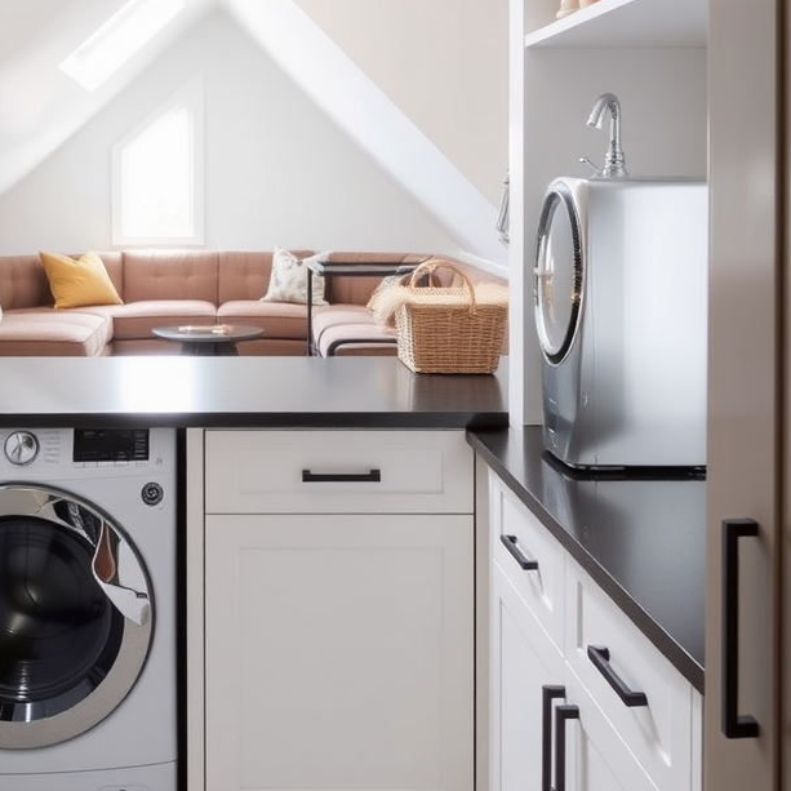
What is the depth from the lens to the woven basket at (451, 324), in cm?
264.3
